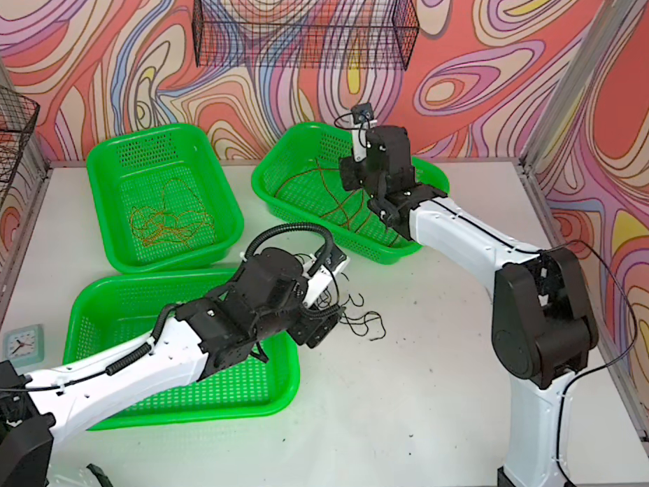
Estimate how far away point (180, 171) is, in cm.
122.4
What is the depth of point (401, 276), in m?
1.037
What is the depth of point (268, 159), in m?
1.132
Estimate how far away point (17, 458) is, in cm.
40.3
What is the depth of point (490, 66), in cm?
110.2
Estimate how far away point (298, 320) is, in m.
0.714
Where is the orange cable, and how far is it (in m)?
(181, 216), 1.117 m
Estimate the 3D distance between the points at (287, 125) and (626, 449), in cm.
88.7
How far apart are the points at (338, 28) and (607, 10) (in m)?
0.510
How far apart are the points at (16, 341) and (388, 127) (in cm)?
73.5
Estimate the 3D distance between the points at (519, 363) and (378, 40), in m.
0.717
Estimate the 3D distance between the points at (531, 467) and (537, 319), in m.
0.224
